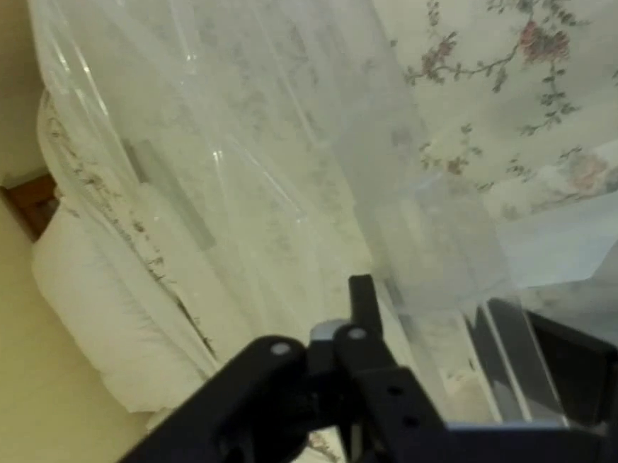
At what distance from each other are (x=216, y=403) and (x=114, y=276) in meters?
1.45

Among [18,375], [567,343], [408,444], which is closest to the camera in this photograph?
[408,444]

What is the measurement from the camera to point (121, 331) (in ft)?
4.86

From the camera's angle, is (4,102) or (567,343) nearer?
(567,343)

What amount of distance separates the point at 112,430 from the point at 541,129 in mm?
1744

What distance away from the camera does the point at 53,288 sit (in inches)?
62.34

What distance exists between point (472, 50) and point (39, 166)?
1.77 metres

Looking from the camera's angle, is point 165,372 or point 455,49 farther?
point 165,372

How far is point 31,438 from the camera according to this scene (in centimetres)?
167.8

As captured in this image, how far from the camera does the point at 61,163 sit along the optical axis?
56.27 inches

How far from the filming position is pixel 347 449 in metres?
0.11

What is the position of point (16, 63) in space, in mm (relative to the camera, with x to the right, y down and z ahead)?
(-979, -562, 1807)

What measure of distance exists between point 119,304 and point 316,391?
4.776 feet

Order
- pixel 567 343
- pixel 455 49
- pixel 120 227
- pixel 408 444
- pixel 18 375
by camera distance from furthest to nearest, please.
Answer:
pixel 18 375
pixel 120 227
pixel 455 49
pixel 567 343
pixel 408 444

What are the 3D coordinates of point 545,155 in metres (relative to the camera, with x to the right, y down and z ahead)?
(0.218, -0.070, 0.470)

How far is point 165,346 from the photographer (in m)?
1.47

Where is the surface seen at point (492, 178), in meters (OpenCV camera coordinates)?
(0.188, -0.054, 0.525)

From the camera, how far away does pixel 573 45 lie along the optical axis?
0.41m

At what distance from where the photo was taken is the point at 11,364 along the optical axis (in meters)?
1.70

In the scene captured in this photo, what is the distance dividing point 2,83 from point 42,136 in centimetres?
55.1

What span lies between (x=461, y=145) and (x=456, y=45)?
0.10 m

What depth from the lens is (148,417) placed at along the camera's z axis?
5.913 ft

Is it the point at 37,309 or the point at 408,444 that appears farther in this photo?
the point at 37,309
